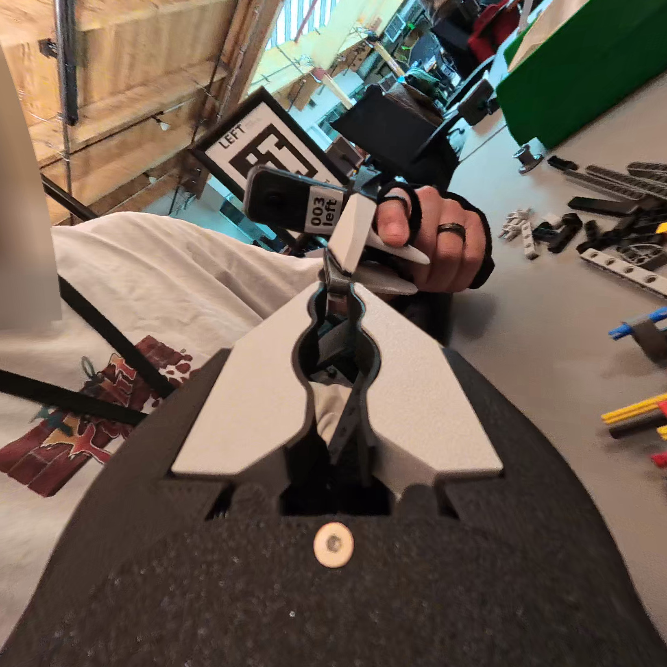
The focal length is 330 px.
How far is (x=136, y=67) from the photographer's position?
378.7 cm

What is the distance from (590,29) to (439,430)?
0.436 m

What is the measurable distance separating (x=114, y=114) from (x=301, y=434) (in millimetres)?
5170

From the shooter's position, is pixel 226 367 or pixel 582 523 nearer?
pixel 582 523

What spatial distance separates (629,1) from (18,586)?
0.659 m

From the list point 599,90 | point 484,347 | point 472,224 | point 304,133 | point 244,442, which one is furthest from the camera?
point 304,133

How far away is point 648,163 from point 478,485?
31.0cm

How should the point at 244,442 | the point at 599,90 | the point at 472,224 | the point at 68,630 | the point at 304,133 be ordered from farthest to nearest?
the point at 304,133, the point at 599,90, the point at 472,224, the point at 244,442, the point at 68,630

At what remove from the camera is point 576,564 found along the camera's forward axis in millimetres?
52

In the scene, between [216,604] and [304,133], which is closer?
[216,604]

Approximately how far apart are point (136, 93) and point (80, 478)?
535.8cm

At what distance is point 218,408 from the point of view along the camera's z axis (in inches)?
3.06

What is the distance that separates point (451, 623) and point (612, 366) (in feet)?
0.614

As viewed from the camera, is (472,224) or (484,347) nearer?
(472,224)

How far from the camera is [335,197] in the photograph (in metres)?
0.275

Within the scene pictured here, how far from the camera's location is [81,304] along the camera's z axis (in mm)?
322

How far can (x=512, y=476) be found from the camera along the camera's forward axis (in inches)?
2.49

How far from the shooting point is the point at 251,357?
9.3 cm

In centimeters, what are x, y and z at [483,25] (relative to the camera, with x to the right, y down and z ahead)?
(108.1, -221.9, 224.2)

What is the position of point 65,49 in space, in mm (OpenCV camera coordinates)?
(-2085, -2209, 2496)

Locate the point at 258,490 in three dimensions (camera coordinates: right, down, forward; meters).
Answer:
(-0.014, 0.029, 0.062)

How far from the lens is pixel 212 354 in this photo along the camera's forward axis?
0.380m

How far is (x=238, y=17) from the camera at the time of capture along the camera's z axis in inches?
172.40
